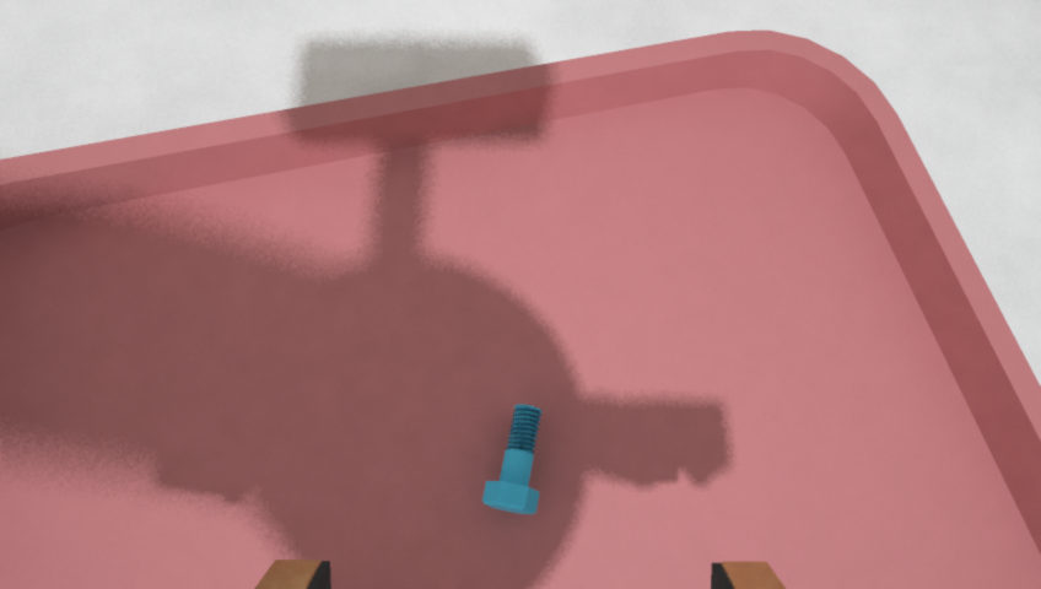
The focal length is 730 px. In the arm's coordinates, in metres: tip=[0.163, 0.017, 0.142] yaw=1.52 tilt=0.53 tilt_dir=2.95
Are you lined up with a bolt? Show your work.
Bolt: pixel (517, 465)
Going straight down, the gripper lands at: (505, 583)
Error right in the image ~ 0.002 m
Error up in the image ~ 0.029 m
Image right, in the arm's axes = (cos(yaw), sin(yaw)) = (cos(1.52), sin(1.52)) = (0.051, 0.999)
Image up, in the arm's axes = (-sin(yaw), cos(yaw)) = (-0.999, 0.051)
Move = error right * image right + error up * image up = 0.002 * (0.051, 0.999) + 0.029 * (-0.999, 0.051) = (-0.029, 0.003) m
New position = tip + move = (0.163, 0.017) + (-0.029, 0.003) = (0.134, 0.020) m
Length of the move = sqrt((-0.029)**2 + 0.003**2) = 0.029 m
Lined up (within 0.02 m)? 0.029 >= 0.02, so no
